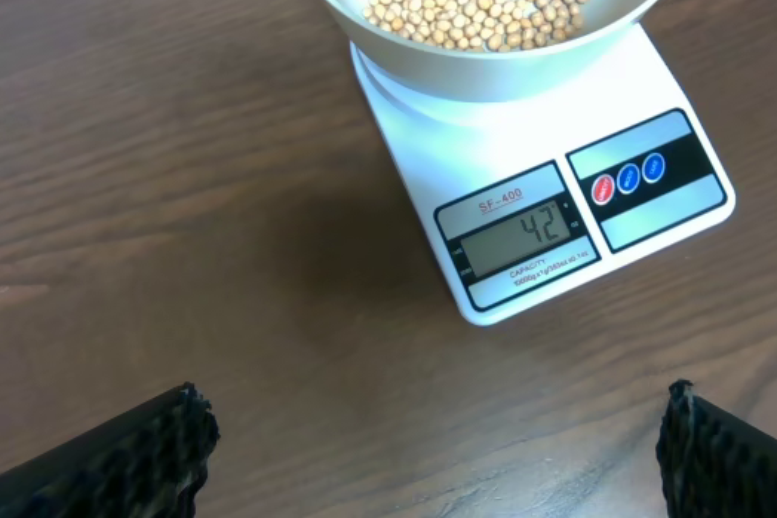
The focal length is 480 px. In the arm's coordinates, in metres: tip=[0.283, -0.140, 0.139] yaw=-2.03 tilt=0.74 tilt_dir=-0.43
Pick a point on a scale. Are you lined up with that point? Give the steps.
Scale: pixel (562, 178)
Spot straight below the gripper: (443, 403)
Offset right in the image ≈ 0.059 m
Offset up in the image ≈ 0.107 m
Image right, in the arm's axes = (cos(yaw), sin(yaw)) = (cos(-2.03), sin(-2.03)) = (-0.443, -0.896)
Image up, in the arm's axes = (-sin(yaw), cos(yaw)) = (0.896, -0.443)
Move = offset right × image right + offset up × image up = 0.059 × (-0.443, -0.896) + 0.107 × (0.896, -0.443) = (0.070, -0.100) m
New position = tip + move = (0.283, -0.140) + (0.070, -0.100) = (0.353, -0.240) m
Distance to move = √(0.070² + (-0.100)²) = 0.122 m
Lined up (within 0.02 m)? 0.122 ≥ 0.02, so no
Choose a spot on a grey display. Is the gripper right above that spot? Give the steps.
Grey display: pixel (533, 230)
Spot straight below the gripper: (443, 403)
Offset right in the image ≈ 0.043 m
Offset up in the image ≈ 0.082 m
Image right, in the arm's axes = (cos(yaw), sin(yaw)) = (cos(-2.03), sin(-2.03)) = (-0.443, -0.896)
Image up, in the arm's axes = (-sin(yaw), cos(yaw)) = (0.896, -0.443)
Move = offset right × image right + offset up × image up = 0.043 × (-0.443, -0.896) + 0.082 × (0.896, -0.443) = (0.054, -0.075) m
New position = tip + move = (0.283, -0.140) + (0.054, -0.075) = (0.337, -0.215) m
Distance to move = √(0.054² + (-0.075)²) = 0.092 m
Lined up (within 0.02 m)? 0.092 ≥ 0.02, so no
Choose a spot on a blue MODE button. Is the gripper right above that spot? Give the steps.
Blue MODE button: pixel (654, 164)
Spot straight below the gripper: (443, 403)
Offset right in the image ≈ 0.106 m
Offset up in the image ≈ 0.116 m
Image right, in the arm's axes = (cos(yaw), sin(yaw)) = (cos(-2.03), sin(-2.03)) = (-0.443, -0.896)
Image up, in the arm's axes = (-sin(yaw), cos(yaw)) = (0.896, -0.443)
Move = offset right × image right + offset up × image up = 0.106 × (-0.443, -0.896) + 0.116 × (0.896, -0.443) = (0.057, -0.146) m
New position = tip + move = (0.283, -0.140) + (0.057, -0.146) = (0.340, -0.286) m
Distance to move = √(0.057² + (-0.146)²) = 0.157 m
Lined up (within 0.02 m)? 0.157 ≥ 0.02, so no
